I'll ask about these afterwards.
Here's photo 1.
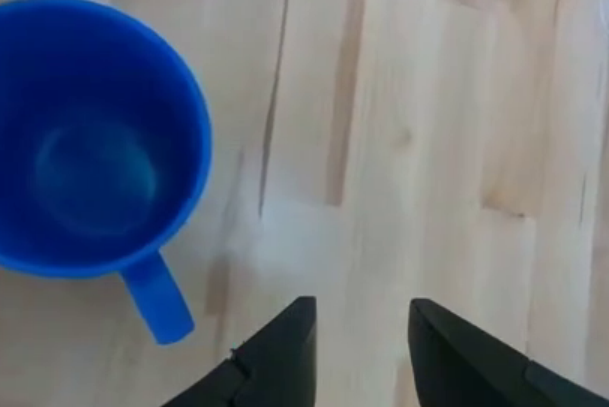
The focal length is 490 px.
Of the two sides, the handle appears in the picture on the left.
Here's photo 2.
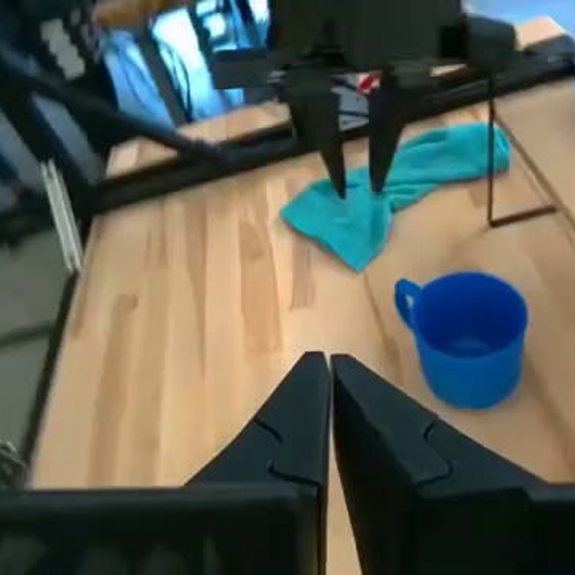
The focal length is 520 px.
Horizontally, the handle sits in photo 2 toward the right.
